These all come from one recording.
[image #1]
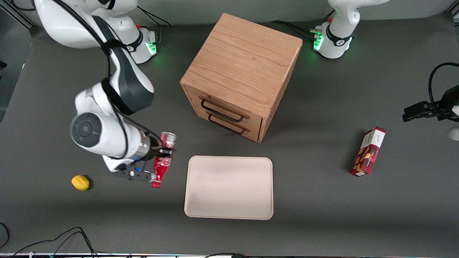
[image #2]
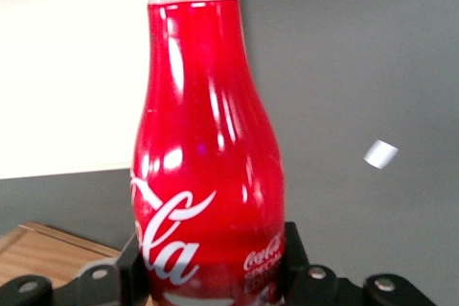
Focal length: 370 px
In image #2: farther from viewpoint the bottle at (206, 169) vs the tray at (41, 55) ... The tray
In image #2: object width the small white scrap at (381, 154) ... 28 mm
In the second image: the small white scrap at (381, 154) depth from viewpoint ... 398 mm
